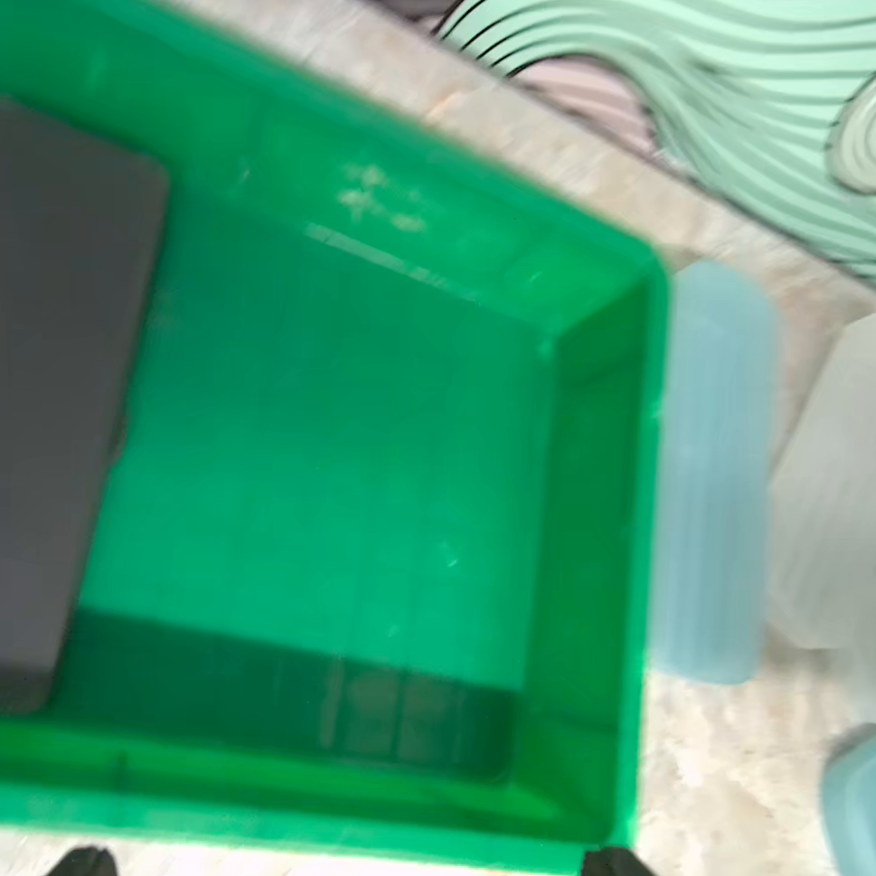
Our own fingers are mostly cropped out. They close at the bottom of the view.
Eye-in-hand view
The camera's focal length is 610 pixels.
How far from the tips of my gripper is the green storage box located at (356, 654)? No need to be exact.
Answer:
The gap is 163 mm.
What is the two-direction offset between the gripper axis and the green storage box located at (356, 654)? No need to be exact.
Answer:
It's 2 mm to the right and 73 mm down.
